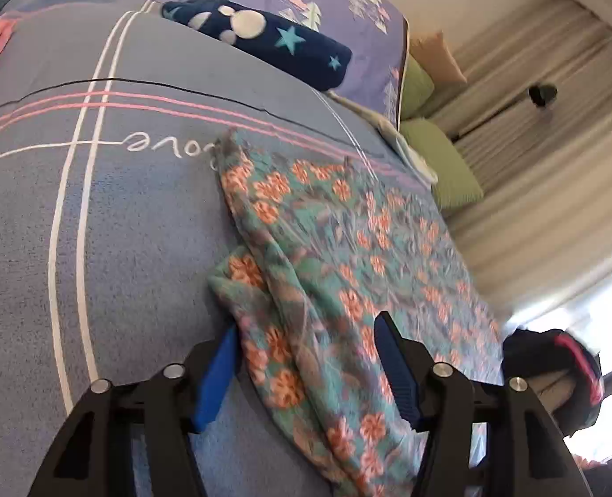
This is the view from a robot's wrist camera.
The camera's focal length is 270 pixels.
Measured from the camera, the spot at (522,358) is 25 inches away.
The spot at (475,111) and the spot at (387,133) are 50 inches apart.
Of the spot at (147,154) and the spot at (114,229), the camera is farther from the spot at (147,154).
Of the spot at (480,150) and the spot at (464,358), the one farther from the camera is the spot at (480,150).
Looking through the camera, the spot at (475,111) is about 48 inches away.
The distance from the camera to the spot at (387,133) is 18 inches.
